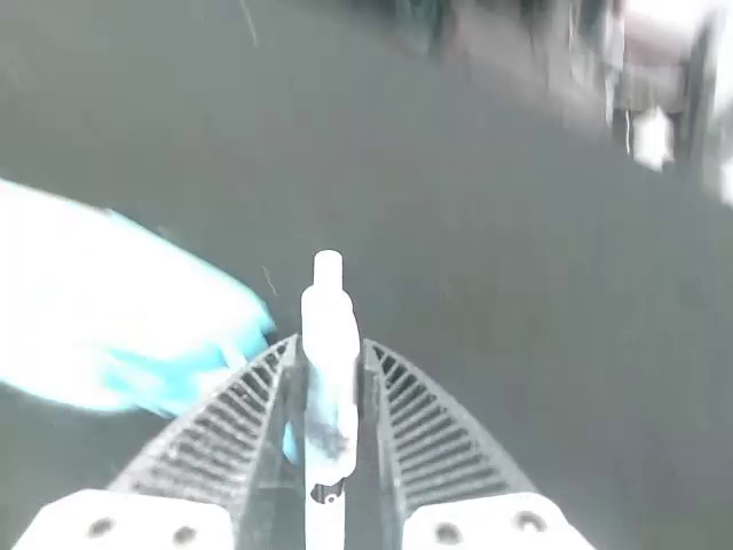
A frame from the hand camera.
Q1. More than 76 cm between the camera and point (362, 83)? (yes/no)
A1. No.

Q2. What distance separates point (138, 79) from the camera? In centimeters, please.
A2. I'd estimate 39.9 cm.

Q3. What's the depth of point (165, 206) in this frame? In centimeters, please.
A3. 36.0 cm or so.

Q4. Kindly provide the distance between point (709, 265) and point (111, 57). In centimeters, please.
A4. It comes to 48.3 cm.

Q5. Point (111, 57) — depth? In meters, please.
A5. I'd estimate 0.403 m.

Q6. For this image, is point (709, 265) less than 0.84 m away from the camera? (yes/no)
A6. Yes.

